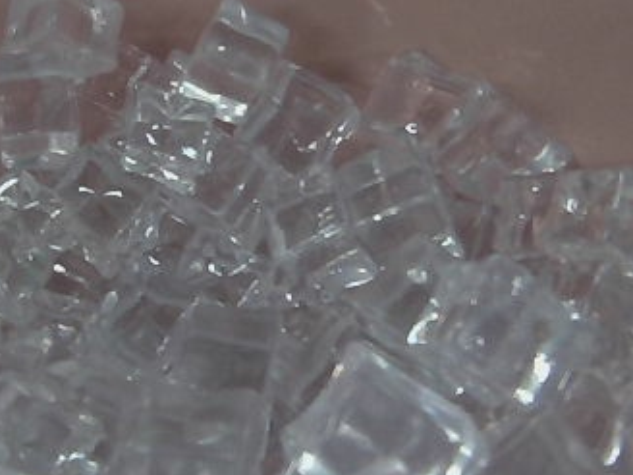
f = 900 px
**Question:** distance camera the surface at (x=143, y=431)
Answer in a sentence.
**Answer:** The surface at (x=143, y=431) sits 16.3 centimetres from the camera.

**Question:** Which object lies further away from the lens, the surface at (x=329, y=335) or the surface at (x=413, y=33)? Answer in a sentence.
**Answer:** Comparing the surface at (x=329, y=335) with the surface at (x=413, y=33), the object at greater depth is the surface at (x=413, y=33).

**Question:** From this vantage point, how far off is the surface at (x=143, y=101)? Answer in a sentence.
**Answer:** From the lens, the surface at (x=143, y=101) is about 21.3 centimetres away.

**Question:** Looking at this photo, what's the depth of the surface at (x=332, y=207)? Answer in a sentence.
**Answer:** In this image, the depth of the surface at (x=332, y=207) is roughly 20.2 centimetres.

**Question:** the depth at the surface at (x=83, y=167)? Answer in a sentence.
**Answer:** The surface at (x=83, y=167) is at a depth of 20.5 centimetres.

